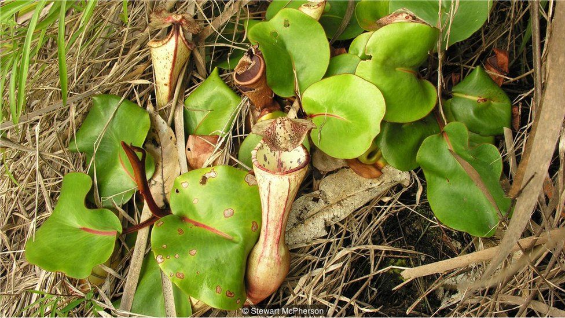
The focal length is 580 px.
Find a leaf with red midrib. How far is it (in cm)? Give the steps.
Position in the image: (74, 232)
Edge pixels: (58, 270), (91, 180)
Span in pixels = sqrt((91 - 58)**2 + (270 - 180)**2) = 96 px
True span ~ 11.0 cm
Distance from the camera = focal length * true span / span in pixels = 580 * 11.0 / 96 = 66.5 cm
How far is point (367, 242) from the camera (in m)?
0.672
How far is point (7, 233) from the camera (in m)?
0.737
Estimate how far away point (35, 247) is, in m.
0.655
